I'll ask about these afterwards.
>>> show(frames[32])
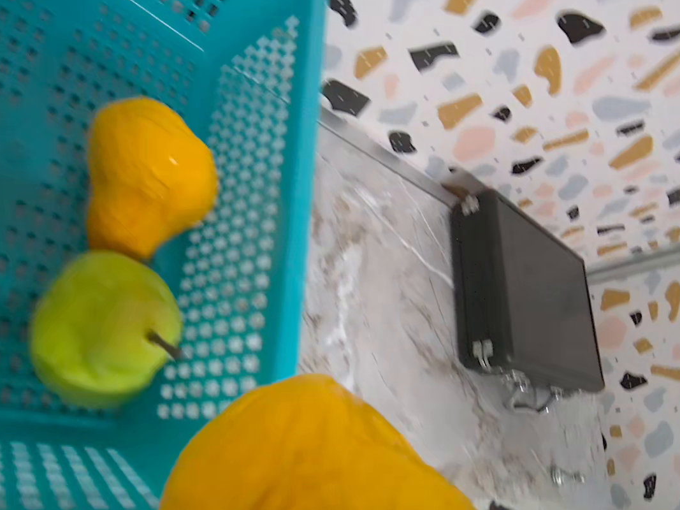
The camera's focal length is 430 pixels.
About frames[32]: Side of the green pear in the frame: left.
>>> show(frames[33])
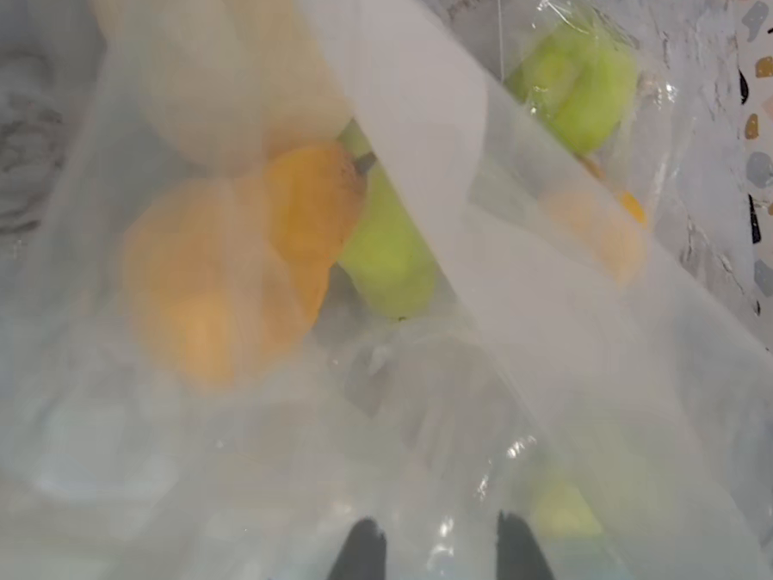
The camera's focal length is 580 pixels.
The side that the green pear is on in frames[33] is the right.
